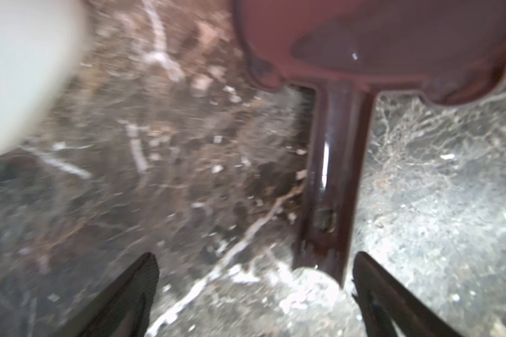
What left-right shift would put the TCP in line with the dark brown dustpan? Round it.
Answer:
Right 6 cm.
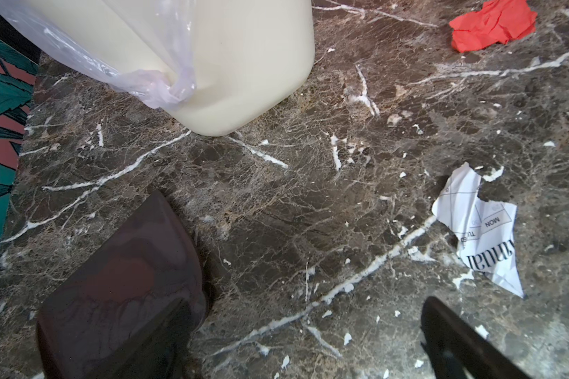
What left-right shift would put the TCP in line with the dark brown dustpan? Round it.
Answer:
Left 18 cm.
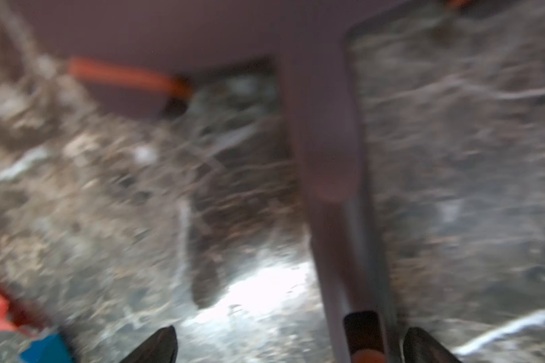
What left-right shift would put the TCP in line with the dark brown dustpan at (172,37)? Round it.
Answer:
Left 3 cm.
